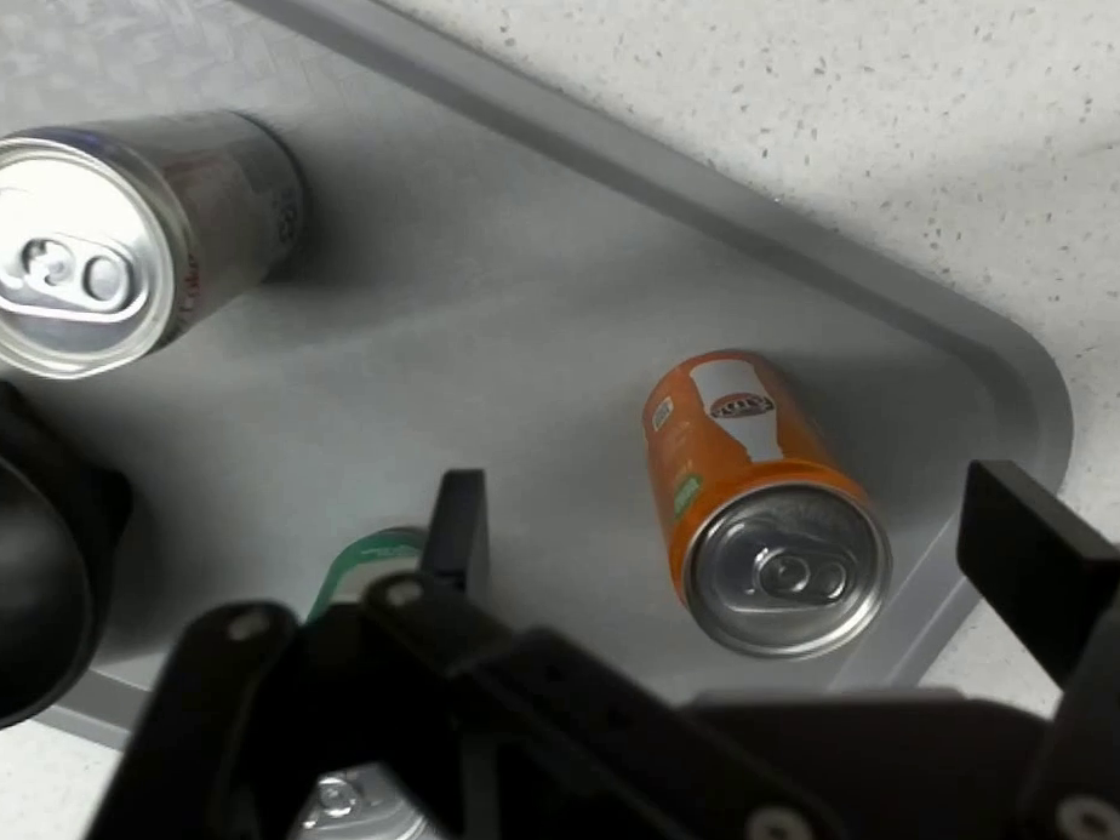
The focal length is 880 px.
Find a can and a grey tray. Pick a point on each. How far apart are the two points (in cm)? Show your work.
Can: at (773, 533), depth ~ 22.4 cm
Grey tray: at (536, 261), depth ~ 30.4 cm
Difference across the image ~ 10.3 cm
Depth difference = 30.4 - 22.4 = 8.0 cm
Total distance = sqrt(difference across the image**2 + depth difference**2) = sqrt(10.3**2 + 8.0**2) = 13.0 cm
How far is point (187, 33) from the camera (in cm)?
27.7
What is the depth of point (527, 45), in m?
0.281
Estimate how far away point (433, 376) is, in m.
0.319
